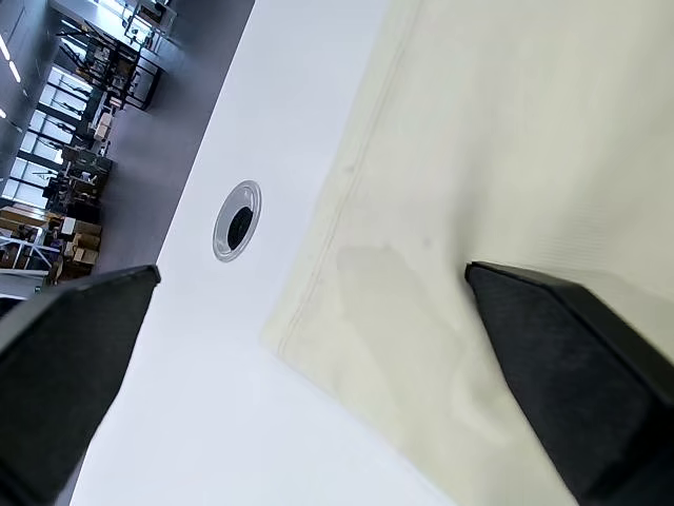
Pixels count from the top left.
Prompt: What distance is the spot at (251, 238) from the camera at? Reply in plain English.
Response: The spot at (251, 238) is at a depth of 232 millimeters.

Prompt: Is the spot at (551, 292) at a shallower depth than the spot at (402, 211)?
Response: yes

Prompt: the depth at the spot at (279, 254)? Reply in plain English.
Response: The spot at (279, 254) has a depth from the camera of 196 millimeters.

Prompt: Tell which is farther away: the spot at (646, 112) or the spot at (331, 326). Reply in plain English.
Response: For the spot at (646, 112) versus the spot at (331, 326), the deeper object is the spot at (331, 326).

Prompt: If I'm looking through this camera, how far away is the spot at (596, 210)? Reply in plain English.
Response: The distance from the camera to the spot at (596, 210) comes out to 81 millimeters.

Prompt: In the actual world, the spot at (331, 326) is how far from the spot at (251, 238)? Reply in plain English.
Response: The actual distance between the spot at (331, 326) and the spot at (251, 238) is close to 120 millimeters.

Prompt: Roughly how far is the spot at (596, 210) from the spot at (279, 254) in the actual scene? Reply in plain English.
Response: The straight-line distance between the spot at (596, 210) and the spot at (279, 254) is 153 millimeters.

